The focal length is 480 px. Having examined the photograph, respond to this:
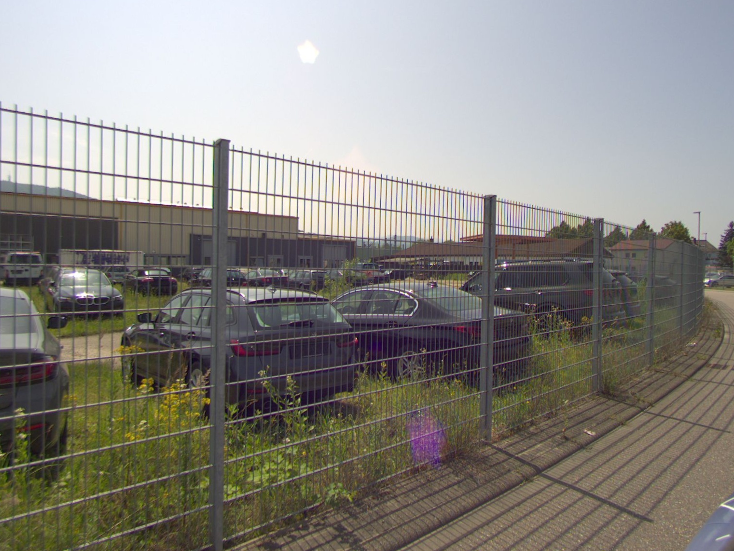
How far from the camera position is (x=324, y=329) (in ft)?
17.0

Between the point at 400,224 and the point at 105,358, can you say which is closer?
the point at 400,224

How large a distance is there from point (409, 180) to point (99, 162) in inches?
78.2

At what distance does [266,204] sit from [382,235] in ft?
3.18

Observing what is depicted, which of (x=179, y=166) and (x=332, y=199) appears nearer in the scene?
(x=179, y=166)

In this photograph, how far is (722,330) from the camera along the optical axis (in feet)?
39.0

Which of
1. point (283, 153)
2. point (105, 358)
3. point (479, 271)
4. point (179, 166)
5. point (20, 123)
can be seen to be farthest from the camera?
point (105, 358)

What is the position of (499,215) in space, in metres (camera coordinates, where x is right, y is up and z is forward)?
(1.16, 0.51, 4.22)

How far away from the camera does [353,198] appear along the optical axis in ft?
9.83

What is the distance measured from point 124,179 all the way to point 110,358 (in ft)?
24.9

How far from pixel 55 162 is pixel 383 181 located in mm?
1932

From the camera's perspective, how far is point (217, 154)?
247 centimetres

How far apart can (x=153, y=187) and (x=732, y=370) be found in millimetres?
8837

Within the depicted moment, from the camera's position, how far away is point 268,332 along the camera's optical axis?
15.9 feet

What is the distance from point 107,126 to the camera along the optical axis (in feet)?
6.94

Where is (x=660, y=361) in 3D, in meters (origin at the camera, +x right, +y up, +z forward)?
(4.73, -1.33, 7.90)

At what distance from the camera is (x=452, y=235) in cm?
380

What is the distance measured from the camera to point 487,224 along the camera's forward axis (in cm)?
418

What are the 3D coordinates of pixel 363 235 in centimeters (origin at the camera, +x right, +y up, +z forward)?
(-3, 26, 326)

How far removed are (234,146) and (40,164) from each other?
0.88 m

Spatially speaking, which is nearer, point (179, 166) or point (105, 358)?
point (179, 166)

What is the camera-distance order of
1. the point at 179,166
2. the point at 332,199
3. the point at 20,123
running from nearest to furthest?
the point at 20,123
the point at 179,166
the point at 332,199

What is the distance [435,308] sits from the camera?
143 inches
